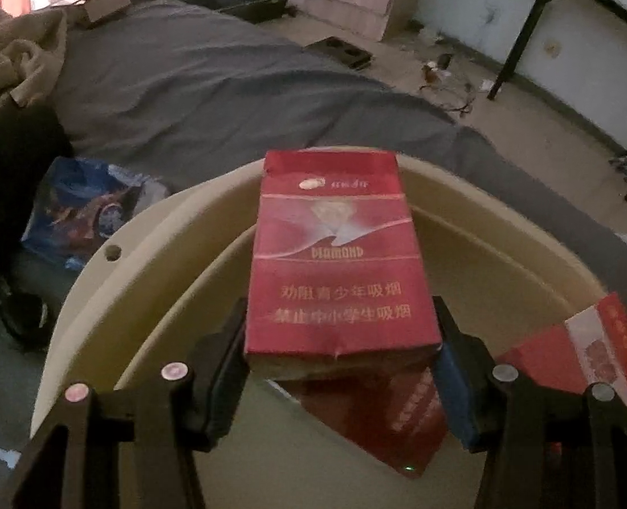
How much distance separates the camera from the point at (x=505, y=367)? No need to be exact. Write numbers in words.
eight centimetres

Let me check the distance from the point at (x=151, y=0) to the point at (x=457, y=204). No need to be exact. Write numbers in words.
forty centimetres

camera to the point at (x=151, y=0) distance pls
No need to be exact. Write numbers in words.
thirty centimetres

